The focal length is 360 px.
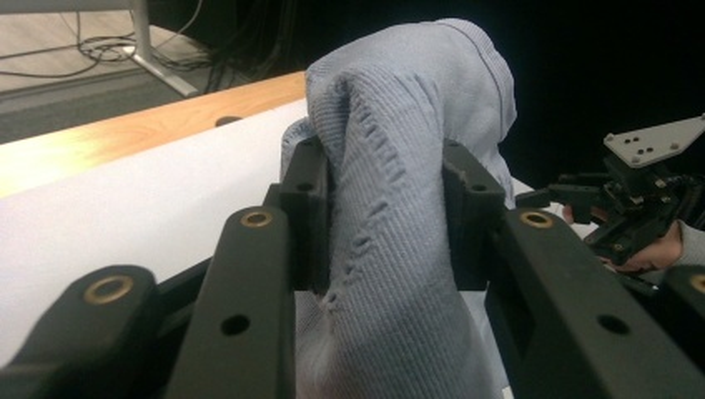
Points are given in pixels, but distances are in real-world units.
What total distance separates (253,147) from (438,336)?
1.311 feet

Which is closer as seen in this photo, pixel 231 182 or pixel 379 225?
pixel 379 225

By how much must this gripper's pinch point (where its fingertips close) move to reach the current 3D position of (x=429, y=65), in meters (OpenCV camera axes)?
(0.018, -0.036, 0.000)

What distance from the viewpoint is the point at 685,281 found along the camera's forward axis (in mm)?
61

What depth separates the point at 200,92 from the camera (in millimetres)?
1789

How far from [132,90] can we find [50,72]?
33.1 cm

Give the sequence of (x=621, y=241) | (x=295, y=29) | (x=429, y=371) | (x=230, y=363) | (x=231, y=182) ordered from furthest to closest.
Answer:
1. (x=295, y=29)
2. (x=231, y=182)
3. (x=621, y=241)
4. (x=429, y=371)
5. (x=230, y=363)

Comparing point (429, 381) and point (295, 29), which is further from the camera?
point (295, 29)

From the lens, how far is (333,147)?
0.099 m

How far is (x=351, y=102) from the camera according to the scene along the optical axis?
0.094 m

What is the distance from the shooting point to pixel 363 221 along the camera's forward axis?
0.087 meters

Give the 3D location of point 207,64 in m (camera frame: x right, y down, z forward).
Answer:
(-0.839, -0.783, 2.070)

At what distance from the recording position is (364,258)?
0.278 feet

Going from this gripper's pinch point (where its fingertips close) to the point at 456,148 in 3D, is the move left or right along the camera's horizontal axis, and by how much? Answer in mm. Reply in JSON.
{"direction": "right", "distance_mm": 25}

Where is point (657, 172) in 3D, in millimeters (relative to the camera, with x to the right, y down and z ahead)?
(265, -24, 311)

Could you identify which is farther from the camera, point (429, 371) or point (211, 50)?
point (211, 50)

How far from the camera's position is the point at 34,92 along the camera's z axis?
144.4 cm

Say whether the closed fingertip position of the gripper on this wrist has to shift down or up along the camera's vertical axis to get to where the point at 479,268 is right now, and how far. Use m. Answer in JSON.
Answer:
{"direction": "down", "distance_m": 0.022}

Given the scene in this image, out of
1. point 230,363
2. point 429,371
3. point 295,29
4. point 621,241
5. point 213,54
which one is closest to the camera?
point 230,363

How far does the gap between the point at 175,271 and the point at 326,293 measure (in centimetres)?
24.5

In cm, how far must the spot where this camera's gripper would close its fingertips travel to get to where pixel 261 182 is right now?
31.1

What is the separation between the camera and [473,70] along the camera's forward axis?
13.4 cm

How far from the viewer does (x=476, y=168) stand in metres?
0.094

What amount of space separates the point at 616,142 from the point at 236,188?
372 millimetres

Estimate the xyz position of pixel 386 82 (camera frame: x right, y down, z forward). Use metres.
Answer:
(0.009, -0.030, 0.093)

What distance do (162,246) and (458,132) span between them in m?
0.271

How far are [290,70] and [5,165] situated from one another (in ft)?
4.767
